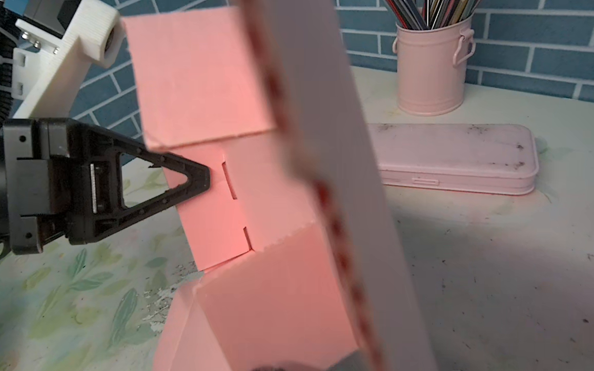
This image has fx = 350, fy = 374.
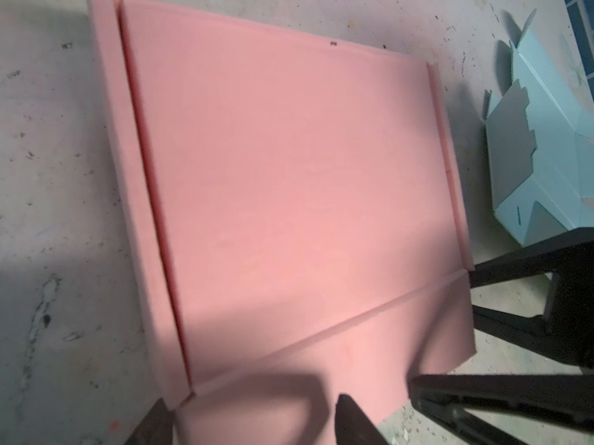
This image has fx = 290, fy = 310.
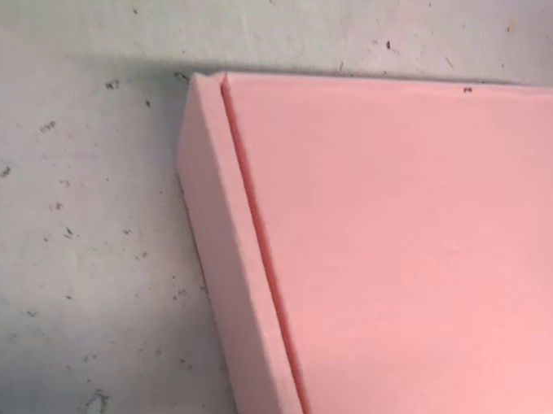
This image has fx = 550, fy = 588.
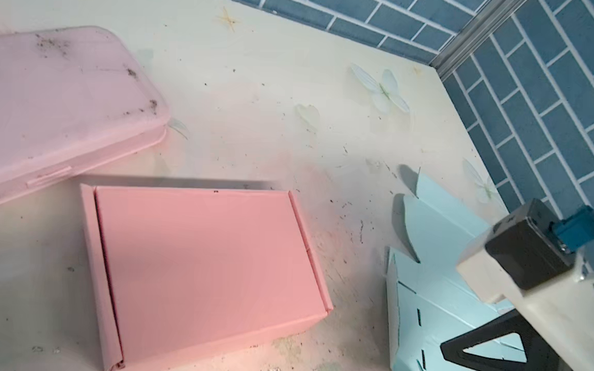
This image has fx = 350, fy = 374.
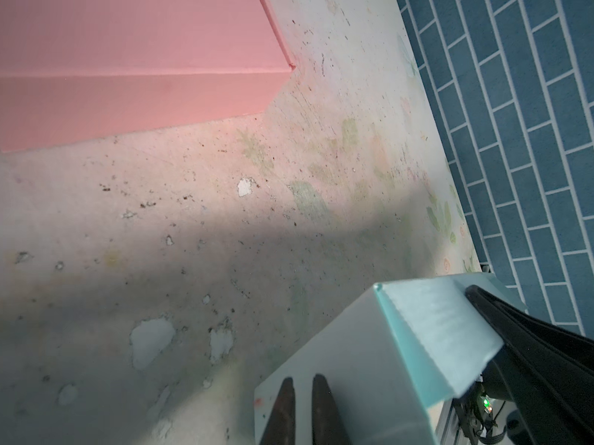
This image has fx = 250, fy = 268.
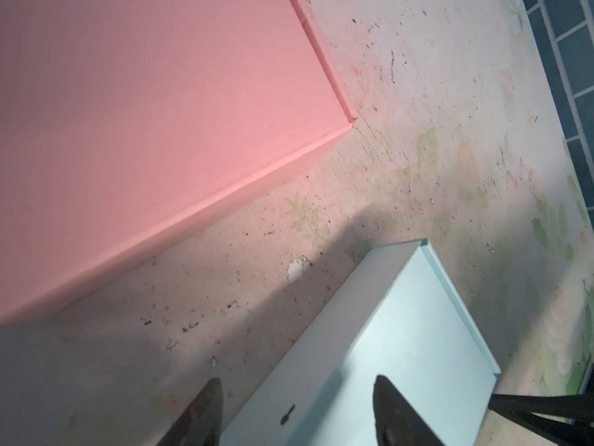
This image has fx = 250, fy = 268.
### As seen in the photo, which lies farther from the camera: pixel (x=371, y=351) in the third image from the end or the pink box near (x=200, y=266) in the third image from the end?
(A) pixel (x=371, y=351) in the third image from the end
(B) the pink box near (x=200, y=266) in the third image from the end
(A) pixel (x=371, y=351) in the third image from the end

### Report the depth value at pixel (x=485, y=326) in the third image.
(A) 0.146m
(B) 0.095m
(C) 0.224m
(A) 0.146m

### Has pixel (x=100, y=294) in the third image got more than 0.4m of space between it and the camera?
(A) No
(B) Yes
(A) No

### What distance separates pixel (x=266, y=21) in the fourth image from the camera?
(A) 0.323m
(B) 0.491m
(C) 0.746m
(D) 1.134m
(B) 0.491m

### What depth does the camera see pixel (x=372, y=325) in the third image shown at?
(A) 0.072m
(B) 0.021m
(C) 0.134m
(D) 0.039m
(C) 0.134m

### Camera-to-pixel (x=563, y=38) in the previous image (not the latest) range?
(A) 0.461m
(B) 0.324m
(A) 0.461m

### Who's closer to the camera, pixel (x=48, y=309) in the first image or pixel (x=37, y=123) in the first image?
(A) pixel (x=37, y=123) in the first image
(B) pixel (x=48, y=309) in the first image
(A) pixel (x=37, y=123) in the first image

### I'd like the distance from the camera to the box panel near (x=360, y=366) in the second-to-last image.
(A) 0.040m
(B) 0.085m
(B) 0.085m

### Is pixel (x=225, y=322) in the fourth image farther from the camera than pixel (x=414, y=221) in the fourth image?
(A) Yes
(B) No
(B) No

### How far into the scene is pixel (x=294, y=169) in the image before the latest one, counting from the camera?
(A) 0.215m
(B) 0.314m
(A) 0.215m

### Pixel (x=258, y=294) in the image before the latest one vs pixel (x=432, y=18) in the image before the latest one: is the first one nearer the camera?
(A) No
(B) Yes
(B) Yes

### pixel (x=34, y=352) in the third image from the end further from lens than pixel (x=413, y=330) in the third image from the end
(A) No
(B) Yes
(A) No

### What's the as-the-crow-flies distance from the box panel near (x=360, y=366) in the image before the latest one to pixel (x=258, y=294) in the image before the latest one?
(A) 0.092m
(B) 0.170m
(A) 0.092m

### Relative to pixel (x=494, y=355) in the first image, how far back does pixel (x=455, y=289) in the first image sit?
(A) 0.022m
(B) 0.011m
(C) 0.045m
(C) 0.045m

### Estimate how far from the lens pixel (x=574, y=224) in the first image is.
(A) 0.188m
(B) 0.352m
(B) 0.352m

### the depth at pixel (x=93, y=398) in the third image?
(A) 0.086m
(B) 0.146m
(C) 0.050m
(B) 0.146m

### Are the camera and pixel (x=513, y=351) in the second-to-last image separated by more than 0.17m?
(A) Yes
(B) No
(B) No

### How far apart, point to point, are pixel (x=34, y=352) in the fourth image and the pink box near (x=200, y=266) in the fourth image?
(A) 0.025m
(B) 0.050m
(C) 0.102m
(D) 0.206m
(C) 0.102m

